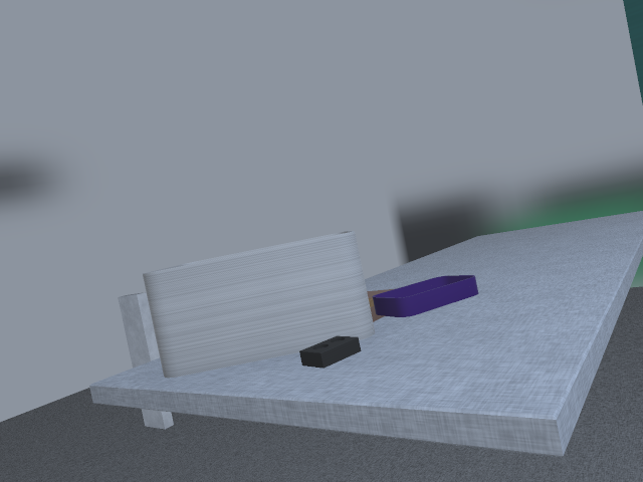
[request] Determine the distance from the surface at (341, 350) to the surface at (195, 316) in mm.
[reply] roughly 212 mm
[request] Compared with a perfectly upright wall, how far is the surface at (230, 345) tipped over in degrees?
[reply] roughly 0°
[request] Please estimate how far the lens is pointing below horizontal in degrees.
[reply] roughly 1°
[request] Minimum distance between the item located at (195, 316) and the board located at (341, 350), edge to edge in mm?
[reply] roughly 26 mm
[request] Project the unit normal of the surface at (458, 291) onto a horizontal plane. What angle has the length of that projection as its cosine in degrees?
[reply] roughly 0°
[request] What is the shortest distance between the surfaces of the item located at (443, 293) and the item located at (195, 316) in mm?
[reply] roughly 16 mm
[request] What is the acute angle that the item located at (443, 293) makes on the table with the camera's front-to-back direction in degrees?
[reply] roughly 62°
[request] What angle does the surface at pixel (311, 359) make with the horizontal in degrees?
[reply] roughly 90°
